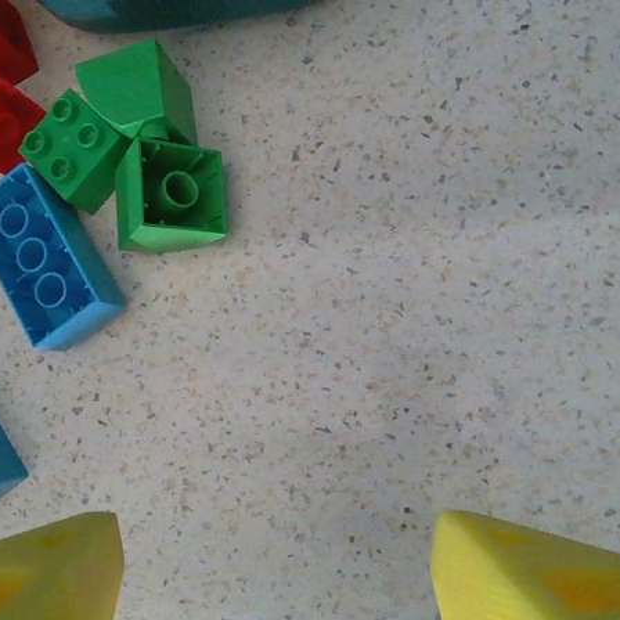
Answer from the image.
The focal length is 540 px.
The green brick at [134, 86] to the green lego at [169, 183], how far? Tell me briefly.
Around 3.3 centimetres.
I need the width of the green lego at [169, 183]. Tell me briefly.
3.8 centimetres, roughly.
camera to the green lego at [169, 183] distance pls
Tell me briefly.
Looks like 19.1 centimetres.
